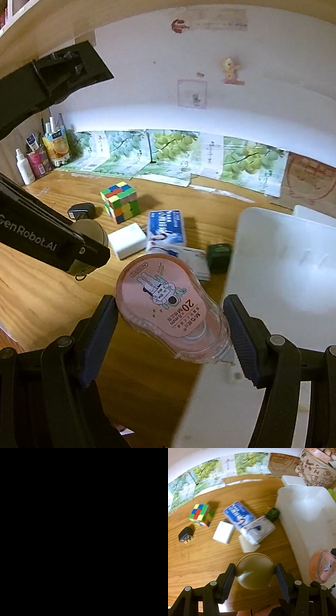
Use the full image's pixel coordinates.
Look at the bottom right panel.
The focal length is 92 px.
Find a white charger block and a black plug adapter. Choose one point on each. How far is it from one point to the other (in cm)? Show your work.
White charger block: pixel (223, 534), depth ≈ 24.4 cm
Black plug adapter: pixel (185, 534), depth ≈ 24.0 cm
Gap in the image plane ≈ 14.2 cm
Depth gap = 24.4 − 24.0 = 0.4 cm
Distance = √(gap in the image plane² + depth gap²) = √(14.2² + 0.4²) = 14.2 cm
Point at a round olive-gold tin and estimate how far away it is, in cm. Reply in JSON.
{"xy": [255, 571], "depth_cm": 10.9}
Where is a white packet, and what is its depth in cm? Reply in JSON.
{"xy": [257, 530], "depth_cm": 23.2}
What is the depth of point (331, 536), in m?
0.286
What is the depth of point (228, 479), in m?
0.323
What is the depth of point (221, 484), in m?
0.312
